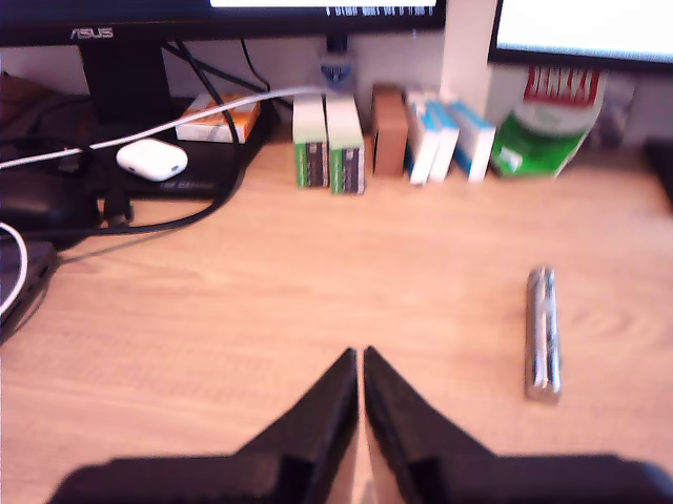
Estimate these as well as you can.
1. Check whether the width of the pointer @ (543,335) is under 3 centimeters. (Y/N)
Y
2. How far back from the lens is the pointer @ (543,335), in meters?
Roughly 0.275 meters
